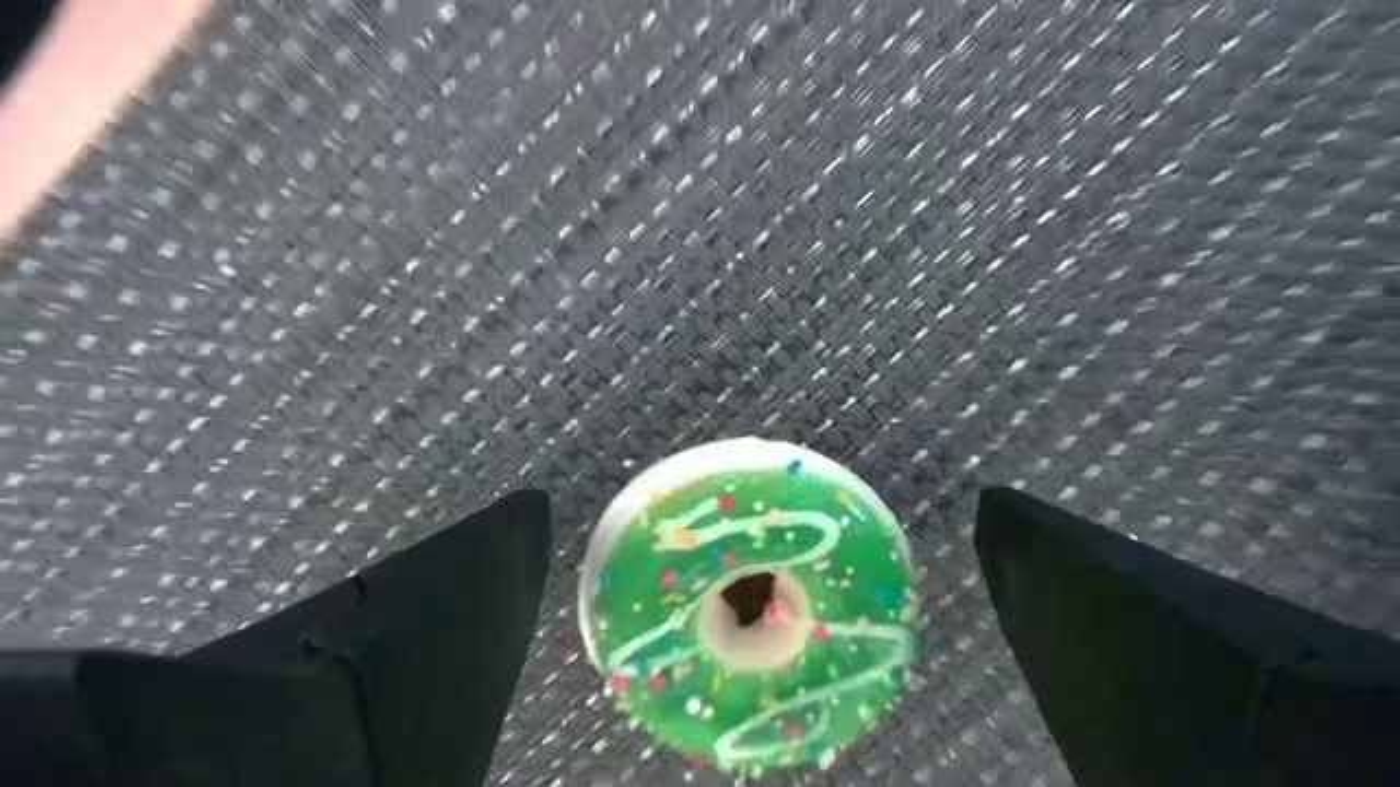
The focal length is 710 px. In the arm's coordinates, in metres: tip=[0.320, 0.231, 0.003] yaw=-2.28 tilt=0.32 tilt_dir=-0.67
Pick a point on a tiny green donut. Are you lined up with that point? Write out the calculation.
Tiny green donut: pixel (747, 578)
Where the gripper would land: (771, 524)
Offset right in the image: about -0.004 m
Offset up in the image: about -0.005 m
Image right, in the arm's axes = (cos(yaw), sin(yaw)) = (cos(-2.28), sin(-2.28)) = (-0.651, -0.759)
Image up, in the arm's axes = (-sin(yaw), cos(yaw)) = (0.759, -0.651)
Move = offset right * image right + offset up * image up = -0.004 * (-0.651, -0.759) + (-0.005) * (0.759, -0.651) = (-0.001, 0.006) m
Target = tip + move = (0.320, 0.231) + (-0.001, 0.006) = (0.319, 0.237) m
Length of the move = sqrt((-0.001)^2 + 0.006^2) = 0.006 m
Lined up (within 0.02 m)? 0.006 < 0.02, so yes
